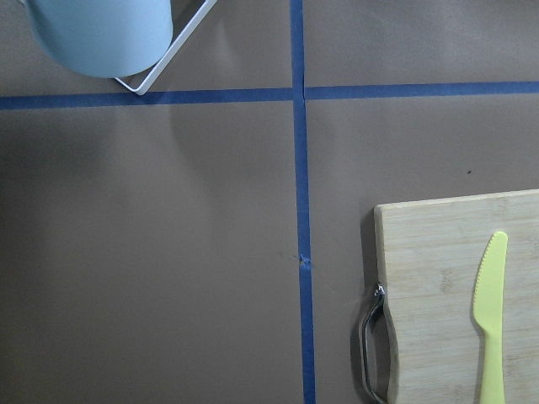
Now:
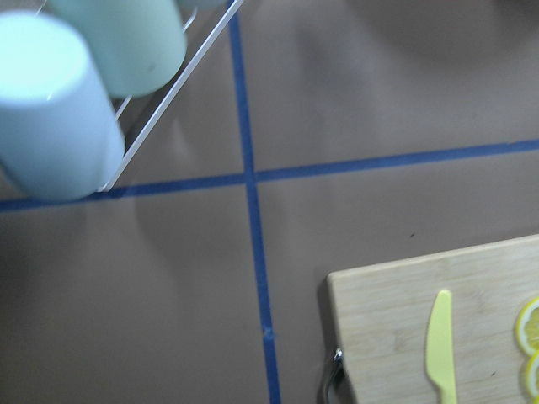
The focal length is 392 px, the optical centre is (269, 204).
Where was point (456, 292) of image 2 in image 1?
[512, 234]
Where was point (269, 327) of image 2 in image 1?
[307, 257]
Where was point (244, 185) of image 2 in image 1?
[291, 102]
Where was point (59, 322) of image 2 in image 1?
[82, 234]
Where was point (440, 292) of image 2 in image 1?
[496, 233]
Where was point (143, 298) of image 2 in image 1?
[174, 215]
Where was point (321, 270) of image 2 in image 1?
[367, 202]
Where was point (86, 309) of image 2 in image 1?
[112, 222]
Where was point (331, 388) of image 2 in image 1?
[368, 325]
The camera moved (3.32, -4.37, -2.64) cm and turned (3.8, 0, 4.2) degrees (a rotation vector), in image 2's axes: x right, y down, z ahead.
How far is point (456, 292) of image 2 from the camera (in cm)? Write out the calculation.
Same point in image 1: (512, 234)
Lens distortion: small
With the camera's turn undone = (512, 234) rotated by (-3.8, 0, -4.2) degrees = (516, 242)
Disparity in x = 516 - 456 = 60 px
Pixels from centre = 516 - 269 = 247 px
Depth = (focal length × move right - pixels from centre × move ahead) / disparity = (392 × 3.32 - 247 × (-2.64)) / 60 = (1301.44 - (-652.08)) / 60 = 1953.52 / 60 = 32.6 cm
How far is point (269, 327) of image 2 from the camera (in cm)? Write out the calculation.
Same point in image 1: (307, 257)
Lens distortion: small
With the camera's turn undone = (307, 257) rotated by (-3.8, 0, -4.2) degrees = (312, 281)
Disparity in y = 281 - 327 = -46 px
Pixels from centre = 281 - 204 = 77 px
Depth = (focal length × move down - pixels from centre × move ahead) / disparity = (392 × (-4.37) - 77 × (-2.64)) / (-46) = (-1713.04 - (-203.28)) / (-46) = -1509.76 / (-46) = 32.8 cm
